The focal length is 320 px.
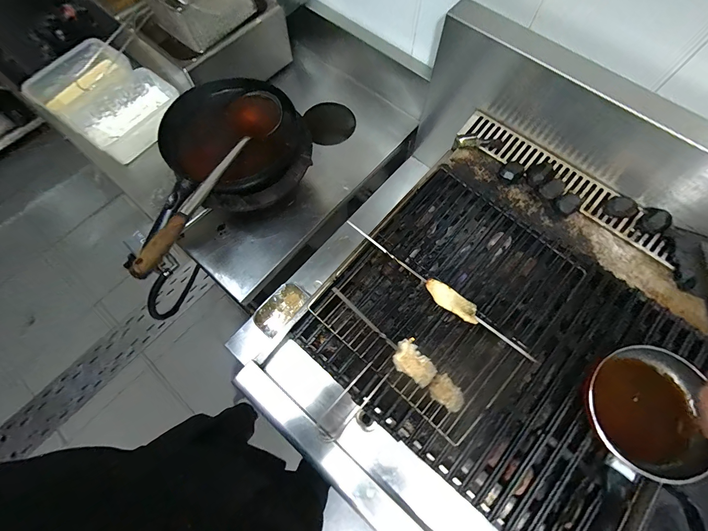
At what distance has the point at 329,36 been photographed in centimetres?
100.4

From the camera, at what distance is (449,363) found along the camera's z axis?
54.4 centimetres

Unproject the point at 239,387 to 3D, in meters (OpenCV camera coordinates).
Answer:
(-0.207, 0.220, 0.585)

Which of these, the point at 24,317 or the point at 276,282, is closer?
the point at 276,282

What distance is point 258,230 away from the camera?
0.848 metres

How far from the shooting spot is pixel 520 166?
0.689m

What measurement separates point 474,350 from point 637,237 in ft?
1.349

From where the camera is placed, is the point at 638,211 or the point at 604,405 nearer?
the point at 604,405

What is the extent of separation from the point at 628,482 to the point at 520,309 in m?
0.268

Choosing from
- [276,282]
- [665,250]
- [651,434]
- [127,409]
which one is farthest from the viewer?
[127,409]

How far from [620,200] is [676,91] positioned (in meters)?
0.192

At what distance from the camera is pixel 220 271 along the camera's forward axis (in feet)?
2.662

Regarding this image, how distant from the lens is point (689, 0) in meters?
0.500

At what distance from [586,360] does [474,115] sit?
544 millimetres

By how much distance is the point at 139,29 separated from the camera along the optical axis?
0.821 metres

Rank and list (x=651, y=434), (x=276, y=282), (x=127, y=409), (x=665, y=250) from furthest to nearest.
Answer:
(x=127, y=409) > (x=276, y=282) > (x=665, y=250) > (x=651, y=434)

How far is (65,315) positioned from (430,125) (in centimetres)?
187.3

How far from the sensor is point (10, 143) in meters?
1.622

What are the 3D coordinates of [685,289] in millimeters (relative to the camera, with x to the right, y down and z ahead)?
(610, 45, 595)

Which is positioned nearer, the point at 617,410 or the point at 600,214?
the point at 617,410

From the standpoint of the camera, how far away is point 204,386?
1579mm

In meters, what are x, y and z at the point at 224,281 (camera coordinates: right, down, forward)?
(-0.322, 0.041, 0.803)

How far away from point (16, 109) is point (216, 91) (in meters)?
1.695
